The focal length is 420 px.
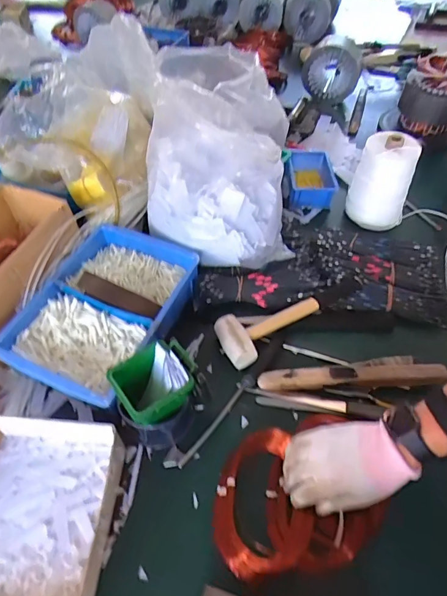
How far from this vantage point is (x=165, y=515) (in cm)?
53.3

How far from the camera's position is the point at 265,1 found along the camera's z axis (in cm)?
162.9

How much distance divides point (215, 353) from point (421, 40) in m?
1.553

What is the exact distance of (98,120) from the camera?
2.577 ft

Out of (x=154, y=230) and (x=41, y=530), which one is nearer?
(x=41, y=530)

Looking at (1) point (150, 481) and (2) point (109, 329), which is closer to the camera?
(1) point (150, 481)

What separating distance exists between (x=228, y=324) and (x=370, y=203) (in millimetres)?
411

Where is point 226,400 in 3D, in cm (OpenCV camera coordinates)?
(0.5, 15.7, 64.4)

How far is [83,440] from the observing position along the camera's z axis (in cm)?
56.2

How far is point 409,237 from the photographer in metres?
0.832

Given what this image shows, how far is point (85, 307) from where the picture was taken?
0.666 metres

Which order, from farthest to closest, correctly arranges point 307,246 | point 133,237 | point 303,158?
point 303,158
point 307,246
point 133,237

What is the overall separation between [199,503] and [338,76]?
1.205m

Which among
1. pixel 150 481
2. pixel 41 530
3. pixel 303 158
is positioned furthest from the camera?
pixel 303 158

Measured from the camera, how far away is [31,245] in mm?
675

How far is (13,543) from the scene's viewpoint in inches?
19.03

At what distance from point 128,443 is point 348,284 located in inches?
17.50

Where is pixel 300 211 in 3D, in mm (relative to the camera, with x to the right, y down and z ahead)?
(167, -189, 916)

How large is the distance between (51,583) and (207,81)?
86.6 cm

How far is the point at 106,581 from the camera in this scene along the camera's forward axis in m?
0.495

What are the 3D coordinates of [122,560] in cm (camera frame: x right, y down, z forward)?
(-12.3, 31.8, 50.7)

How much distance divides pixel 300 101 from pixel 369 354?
74.1 cm

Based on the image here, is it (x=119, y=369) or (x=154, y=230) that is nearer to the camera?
(x=119, y=369)
